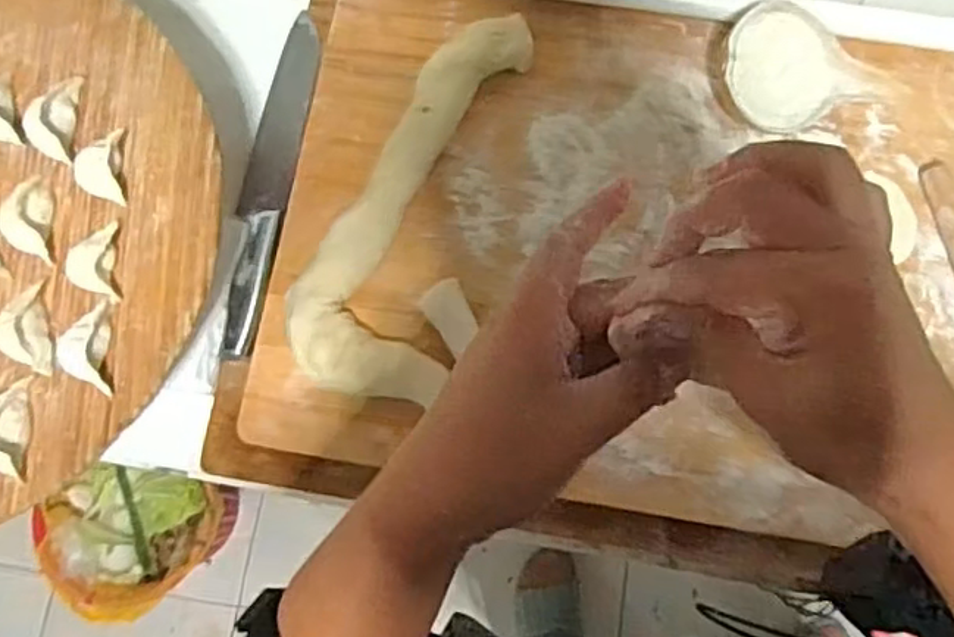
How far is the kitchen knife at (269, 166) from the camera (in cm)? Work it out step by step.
Edge pixels: (306, 12), (224, 363)
Physical size across the view ≈ 29.4 cm
Apparent size = √((306 − 224)² + (363 − 12)²) = 360 px
Focal length ≈ 840 px
Distance from the camera = focal length × physical size ÷ apparent size = 840 × 29.4 ÷ 360 = 68.6 cm
